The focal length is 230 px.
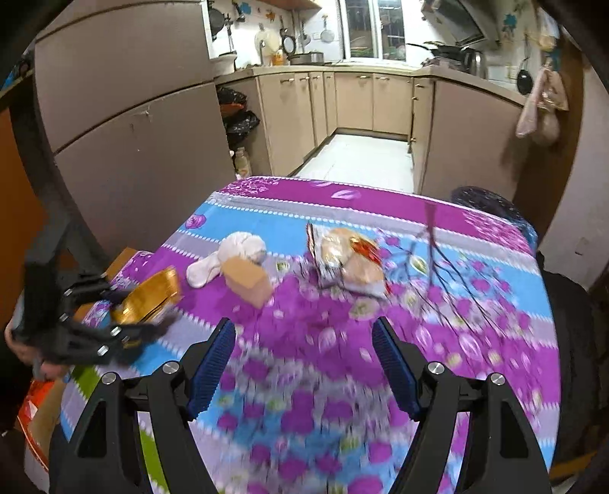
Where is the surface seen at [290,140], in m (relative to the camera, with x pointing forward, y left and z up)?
(1.349, 0.093, 0.761)

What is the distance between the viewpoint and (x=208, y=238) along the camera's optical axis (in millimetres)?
333

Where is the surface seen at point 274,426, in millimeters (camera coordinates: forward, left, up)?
(154, 24, -134)

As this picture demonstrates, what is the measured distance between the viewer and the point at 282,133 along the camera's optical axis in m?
1.24

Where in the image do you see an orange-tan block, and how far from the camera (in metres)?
(247, 283), 0.225 metres

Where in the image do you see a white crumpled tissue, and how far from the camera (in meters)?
(228, 255), 0.257 meters

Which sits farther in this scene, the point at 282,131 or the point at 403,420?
the point at 282,131

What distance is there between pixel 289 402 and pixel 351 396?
0.05 metres

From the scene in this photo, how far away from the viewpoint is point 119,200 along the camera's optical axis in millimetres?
436

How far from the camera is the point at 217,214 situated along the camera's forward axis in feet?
1.23

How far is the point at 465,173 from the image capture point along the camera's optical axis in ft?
2.71

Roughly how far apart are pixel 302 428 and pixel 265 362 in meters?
0.07

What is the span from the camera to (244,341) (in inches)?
8.36

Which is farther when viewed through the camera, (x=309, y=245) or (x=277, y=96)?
(x=277, y=96)

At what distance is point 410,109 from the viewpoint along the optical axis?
1791mm

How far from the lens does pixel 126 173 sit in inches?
17.03

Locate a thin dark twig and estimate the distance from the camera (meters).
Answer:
(434, 243), 0.277 meters

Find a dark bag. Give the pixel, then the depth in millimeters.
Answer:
(491, 205), 701 millimeters

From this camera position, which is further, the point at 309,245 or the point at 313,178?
the point at 313,178

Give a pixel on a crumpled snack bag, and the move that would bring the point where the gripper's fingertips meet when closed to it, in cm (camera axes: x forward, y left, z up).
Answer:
[350,266], offset (8.9, -4.2, 3.1)

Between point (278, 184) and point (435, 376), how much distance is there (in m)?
0.42

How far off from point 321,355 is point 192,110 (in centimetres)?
74.8
